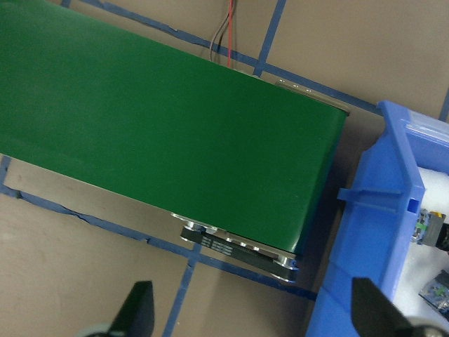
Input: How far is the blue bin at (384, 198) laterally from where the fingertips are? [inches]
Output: Probably 5.1 inches to the right.
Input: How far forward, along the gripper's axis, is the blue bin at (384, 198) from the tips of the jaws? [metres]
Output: About 0.133 metres along the axis.
